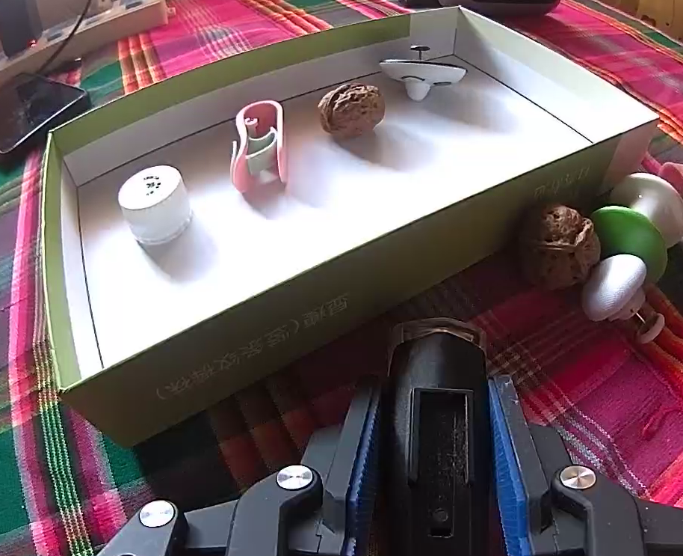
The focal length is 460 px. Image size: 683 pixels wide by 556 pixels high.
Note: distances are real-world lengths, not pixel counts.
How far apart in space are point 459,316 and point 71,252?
0.146 m

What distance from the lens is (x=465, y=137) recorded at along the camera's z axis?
206 millimetres

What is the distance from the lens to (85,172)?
7.87 inches

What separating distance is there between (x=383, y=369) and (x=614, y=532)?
0.086 m

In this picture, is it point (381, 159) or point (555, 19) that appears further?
point (555, 19)

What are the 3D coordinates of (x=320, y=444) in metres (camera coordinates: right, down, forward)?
(-0.005, 0.035, 0.093)

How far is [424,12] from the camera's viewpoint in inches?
9.23

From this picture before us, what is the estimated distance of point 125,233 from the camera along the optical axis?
178 millimetres

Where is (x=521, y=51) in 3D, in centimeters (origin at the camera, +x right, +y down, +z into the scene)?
(9.3, -12.4, 21.5)

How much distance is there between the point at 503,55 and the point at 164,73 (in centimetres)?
21.8

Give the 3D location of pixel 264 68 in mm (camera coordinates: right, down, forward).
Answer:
(-43, -105, 216)

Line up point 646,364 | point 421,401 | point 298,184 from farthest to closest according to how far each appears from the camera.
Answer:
point 298,184 > point 646,364 > point 421,401

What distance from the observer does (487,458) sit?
0.318 ft

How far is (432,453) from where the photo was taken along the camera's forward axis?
98 millimetres

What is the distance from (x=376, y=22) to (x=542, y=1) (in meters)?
0.187

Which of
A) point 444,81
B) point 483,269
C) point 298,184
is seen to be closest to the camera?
point 483,269

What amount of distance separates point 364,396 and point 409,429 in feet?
0.047

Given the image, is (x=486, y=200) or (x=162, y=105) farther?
(x=162, y=105)

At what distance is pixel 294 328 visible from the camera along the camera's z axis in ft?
0.407

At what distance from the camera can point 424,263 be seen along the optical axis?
136mm

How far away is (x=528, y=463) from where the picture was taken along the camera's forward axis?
77 mm

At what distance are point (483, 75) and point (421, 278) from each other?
16.8 centimetres

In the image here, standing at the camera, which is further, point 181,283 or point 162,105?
point 162,105
